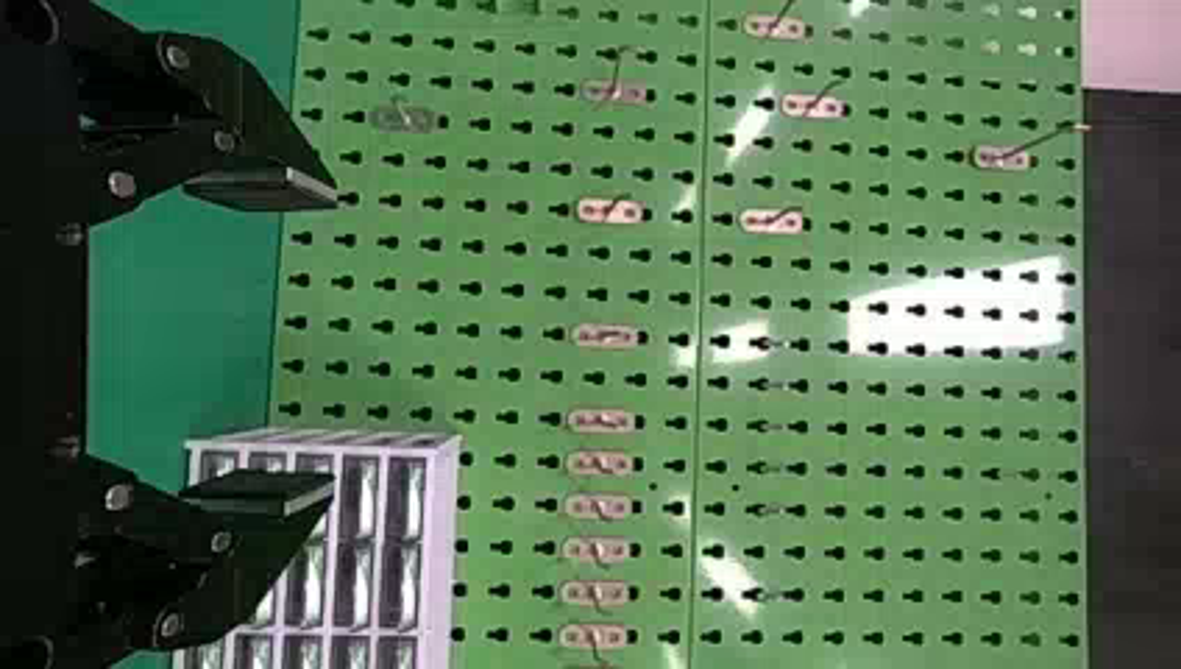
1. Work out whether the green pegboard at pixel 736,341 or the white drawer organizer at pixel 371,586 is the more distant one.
I think the green pegboard.
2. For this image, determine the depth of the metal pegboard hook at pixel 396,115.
The camera is 27.9 inches from the metal pegboard hook at pixel 396,115.
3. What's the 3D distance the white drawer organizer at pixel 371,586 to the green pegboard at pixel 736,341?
Around 18.5 inches, point to point.
